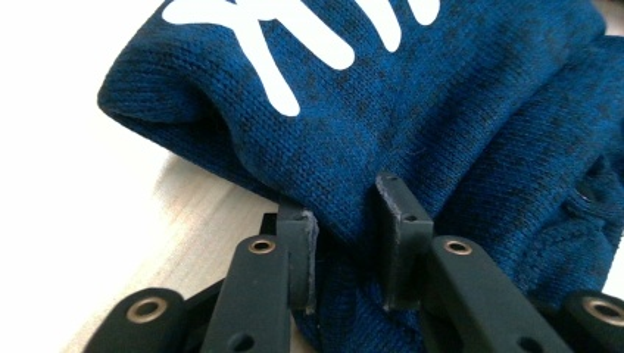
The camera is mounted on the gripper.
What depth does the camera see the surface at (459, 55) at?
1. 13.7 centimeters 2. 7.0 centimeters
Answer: 1
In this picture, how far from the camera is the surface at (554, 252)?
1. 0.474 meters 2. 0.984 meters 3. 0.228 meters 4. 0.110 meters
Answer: 4
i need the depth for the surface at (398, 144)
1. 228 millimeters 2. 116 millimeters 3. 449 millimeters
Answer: 2
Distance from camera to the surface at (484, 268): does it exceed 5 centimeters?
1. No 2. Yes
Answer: 2
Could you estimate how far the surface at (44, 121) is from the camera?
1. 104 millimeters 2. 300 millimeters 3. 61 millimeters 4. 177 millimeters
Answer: 1
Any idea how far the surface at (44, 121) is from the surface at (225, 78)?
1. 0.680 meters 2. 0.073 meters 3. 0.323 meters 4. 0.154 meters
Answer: 2
